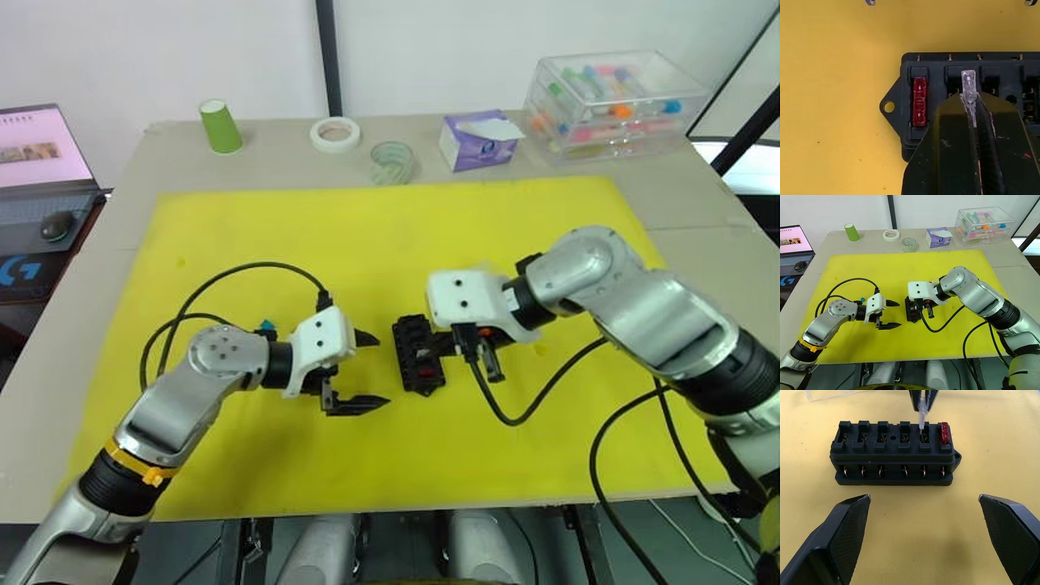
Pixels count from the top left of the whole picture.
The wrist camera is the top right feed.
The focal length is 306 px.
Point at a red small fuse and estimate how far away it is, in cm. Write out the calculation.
Position in the image: (920, 100)
Opposite edges: (919, 126), (920, 77)
Size in the image = √((920 - 919)² + (126 - 77)²) = 49 px
Real size ≈ 2.1 cm
Distance = focal length × real size / size in the image = 306 × 2.1 / 49 = 13.1 cm
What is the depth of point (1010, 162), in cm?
6.3
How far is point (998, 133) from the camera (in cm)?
7.0
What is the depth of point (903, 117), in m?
0.13
